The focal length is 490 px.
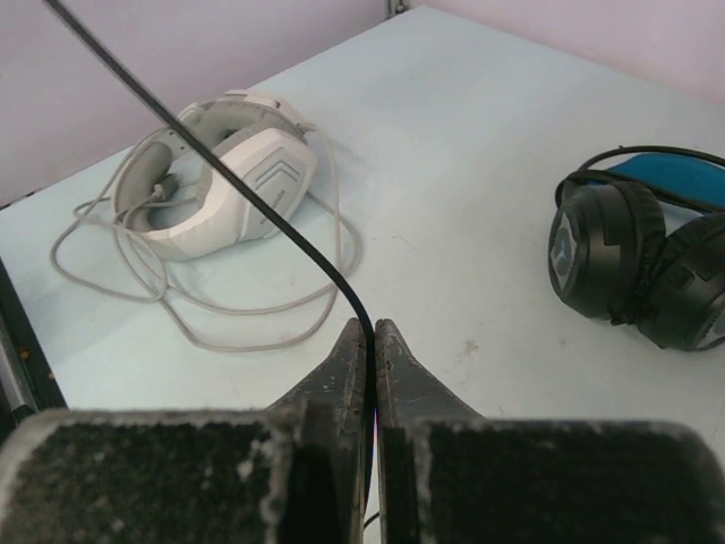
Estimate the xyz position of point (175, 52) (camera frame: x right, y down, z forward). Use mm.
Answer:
(-258, -302, 674)

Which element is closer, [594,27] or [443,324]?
[443,324]

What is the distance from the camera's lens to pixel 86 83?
0.628 metres

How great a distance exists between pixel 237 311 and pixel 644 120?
0.484m

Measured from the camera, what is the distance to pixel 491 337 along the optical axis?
15.17 inches

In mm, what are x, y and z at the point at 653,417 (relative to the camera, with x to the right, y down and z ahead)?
(200, 100, 329)

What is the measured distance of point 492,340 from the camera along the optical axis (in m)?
0.383

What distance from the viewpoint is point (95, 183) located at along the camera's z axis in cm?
58.6

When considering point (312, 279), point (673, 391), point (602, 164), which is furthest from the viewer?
point (602, 164)

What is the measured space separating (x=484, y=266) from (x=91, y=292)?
1.217ft

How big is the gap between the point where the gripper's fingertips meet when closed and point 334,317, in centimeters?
27.0

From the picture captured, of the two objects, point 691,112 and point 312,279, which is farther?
point 691,112

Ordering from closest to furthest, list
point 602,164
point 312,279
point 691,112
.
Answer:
point 312,279 < point 602,164 < point 691,112

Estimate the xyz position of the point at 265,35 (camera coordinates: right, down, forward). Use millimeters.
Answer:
(-147, -359, 741)

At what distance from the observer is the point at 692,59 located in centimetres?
53.9

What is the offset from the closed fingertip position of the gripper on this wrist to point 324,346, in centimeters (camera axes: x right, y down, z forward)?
(-3.3, 4.2, 24.9)

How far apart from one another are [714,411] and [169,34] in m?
0.730

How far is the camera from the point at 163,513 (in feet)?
0.101

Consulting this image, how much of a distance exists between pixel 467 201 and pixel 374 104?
0.217m

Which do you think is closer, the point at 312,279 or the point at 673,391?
the point at 673,391

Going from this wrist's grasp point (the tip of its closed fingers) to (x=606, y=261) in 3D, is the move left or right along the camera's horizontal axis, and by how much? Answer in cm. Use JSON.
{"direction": "right", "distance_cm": 16.0}

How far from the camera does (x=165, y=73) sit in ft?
2.232

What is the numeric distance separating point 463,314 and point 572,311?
0.286 feet

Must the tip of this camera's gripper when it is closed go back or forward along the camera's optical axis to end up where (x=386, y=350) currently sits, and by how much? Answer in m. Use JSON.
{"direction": "back", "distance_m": 0.037}

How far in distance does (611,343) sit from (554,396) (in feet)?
0.215

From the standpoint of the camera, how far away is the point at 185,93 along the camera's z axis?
71.2cm

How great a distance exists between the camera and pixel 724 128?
512mm
